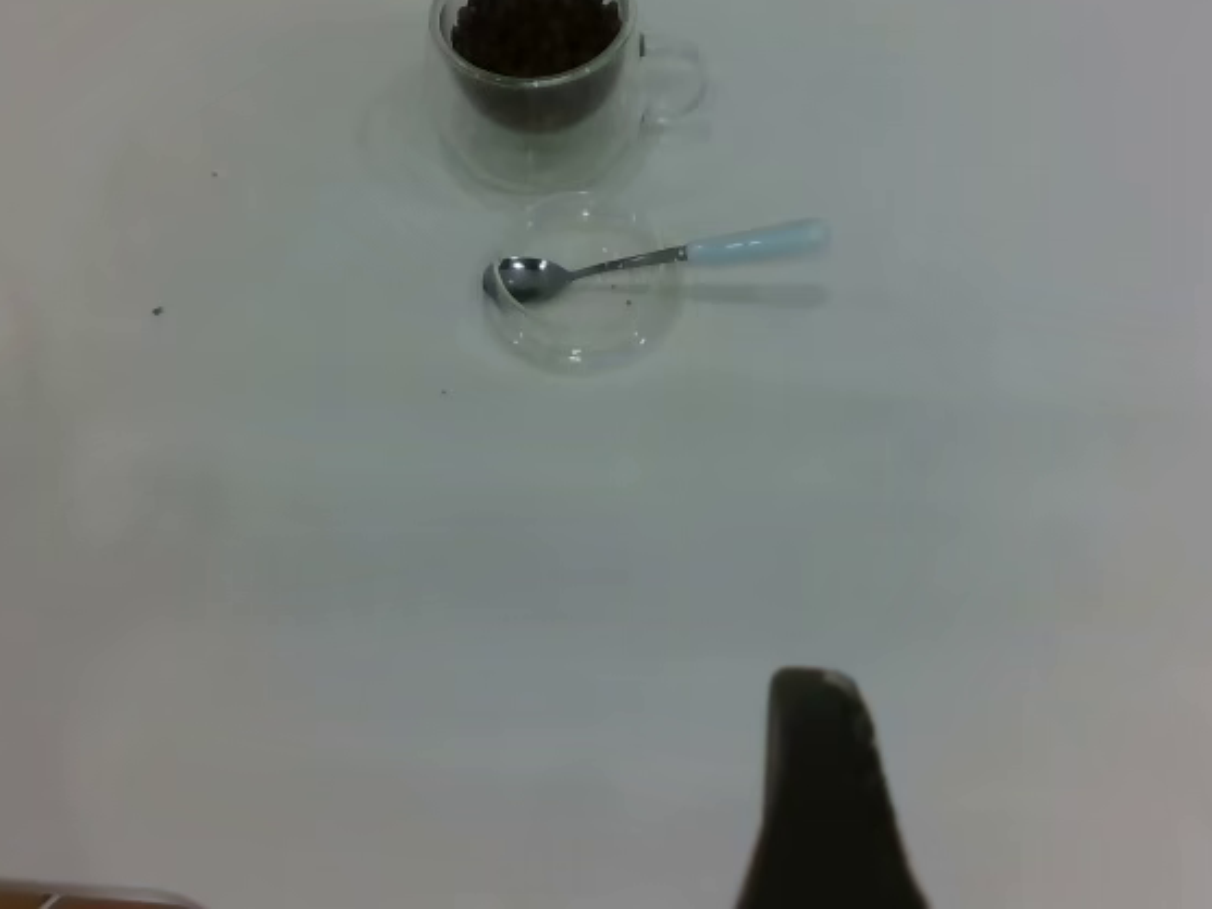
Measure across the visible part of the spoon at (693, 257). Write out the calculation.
Actual span: about 15.1 cm
Edge pixels: (483, 285), (826, 240)
Span in pixels = sqrt((826 - 483)^2 + (285 - 240)^2) = 346 px
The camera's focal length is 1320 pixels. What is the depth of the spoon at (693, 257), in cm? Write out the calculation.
Depth = focal length * actual span / span in pixels = 1320 * 15.1 / 346 = 57.6 cm
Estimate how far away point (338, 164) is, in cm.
61.6
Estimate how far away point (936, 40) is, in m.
0.65
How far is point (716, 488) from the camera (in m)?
0.52
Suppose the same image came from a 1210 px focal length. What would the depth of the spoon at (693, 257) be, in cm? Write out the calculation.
Depth = focal length * actual span / span in pixels = 1210 * 15.1 / 346 = 52.8 cm
